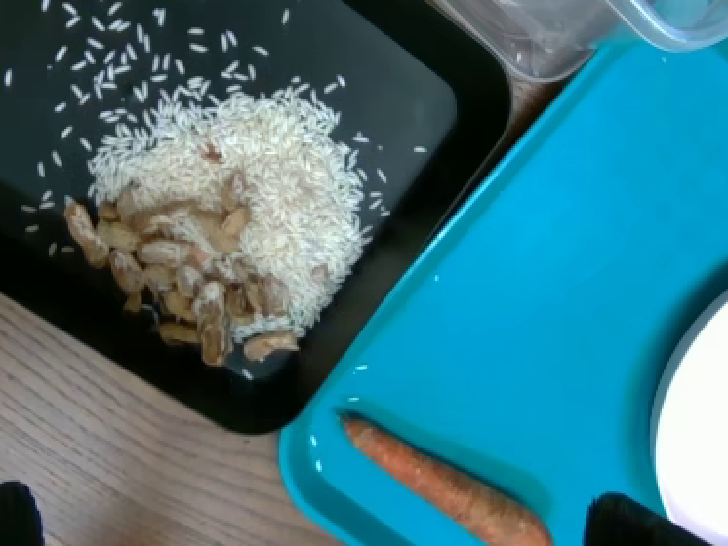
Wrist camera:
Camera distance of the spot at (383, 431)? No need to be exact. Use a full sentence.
The camera sees the spot at (383, 431) at a depth of 31 centimetres.

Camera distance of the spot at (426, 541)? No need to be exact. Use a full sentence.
The camera sees the spot at (426, 541) at a depth of 33 centimetres.

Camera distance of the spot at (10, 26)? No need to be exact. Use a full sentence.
The camera sees the spot at (10, 26) at a depth of 26 centimetres.

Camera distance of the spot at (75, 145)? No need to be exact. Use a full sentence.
The camera sees the spot at (75, 145) at a depth of 27 centimetres.

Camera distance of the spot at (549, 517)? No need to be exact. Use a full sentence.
The camera sees the spot at (549, 517) at a depth of 34 centimetres.

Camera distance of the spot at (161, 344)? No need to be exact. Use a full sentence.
The camera sees the spot at (161, 344) at a depth of 28 centimetres.

